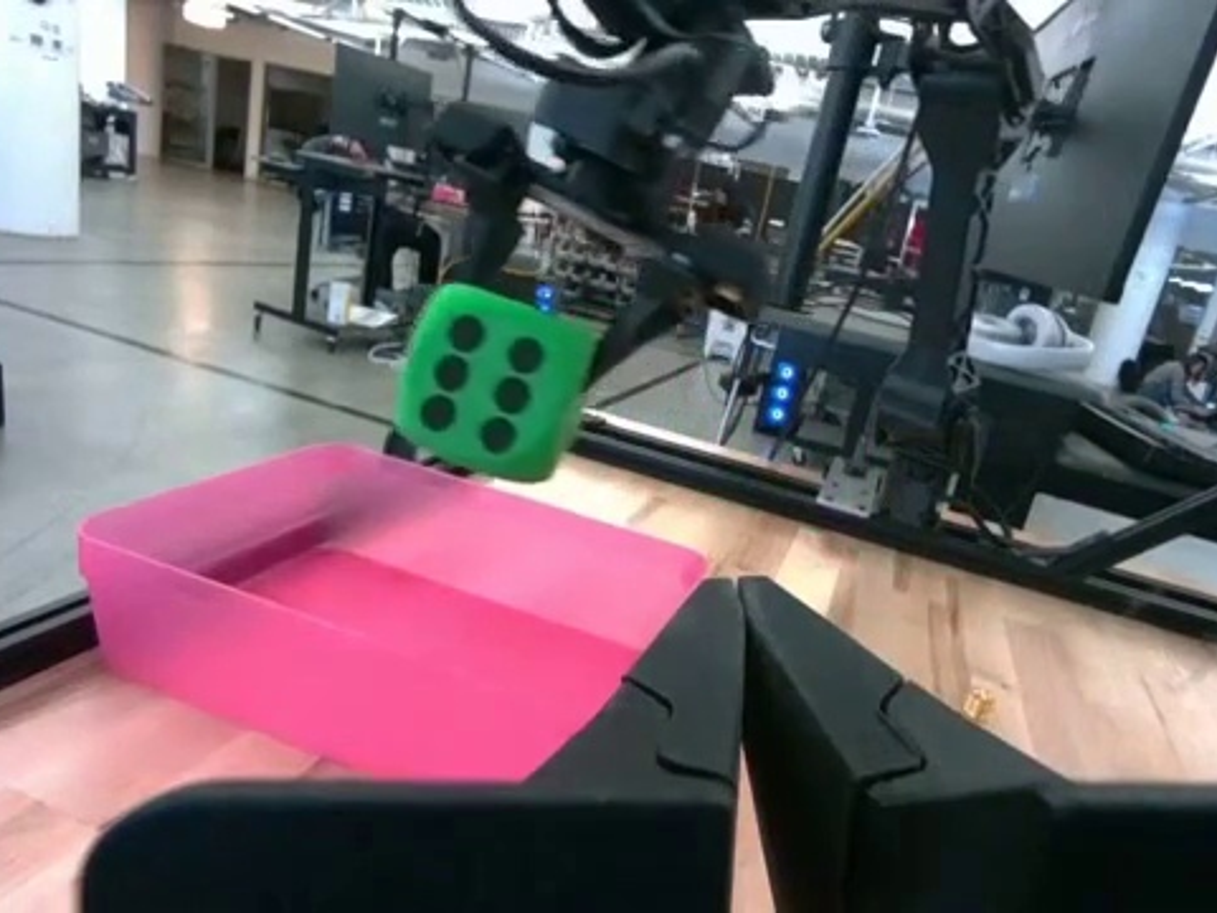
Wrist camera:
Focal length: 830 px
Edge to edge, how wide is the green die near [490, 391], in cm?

8 centimetres

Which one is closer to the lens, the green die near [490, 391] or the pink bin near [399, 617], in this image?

the green die

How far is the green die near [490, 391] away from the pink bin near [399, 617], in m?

0.16 metres

